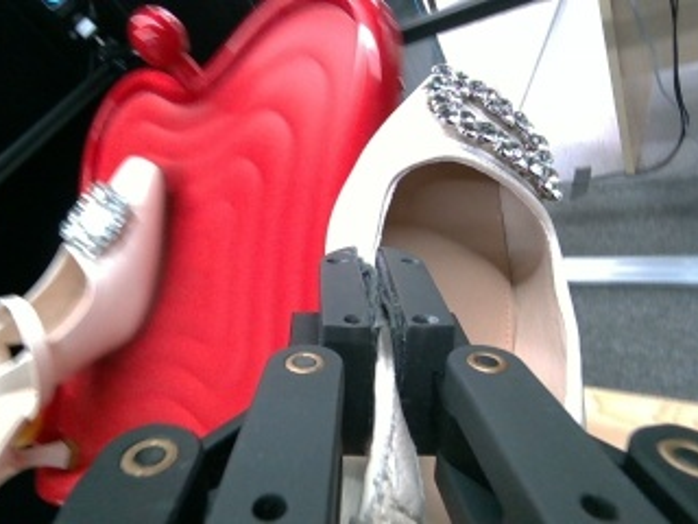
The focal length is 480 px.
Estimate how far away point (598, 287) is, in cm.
125.8
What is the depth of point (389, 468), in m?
0.078
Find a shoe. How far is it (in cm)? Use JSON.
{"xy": [450, 180], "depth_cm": 16.4}
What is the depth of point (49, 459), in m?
0.315
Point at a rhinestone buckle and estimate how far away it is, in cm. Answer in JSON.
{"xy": [92, 223], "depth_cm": 27.8}
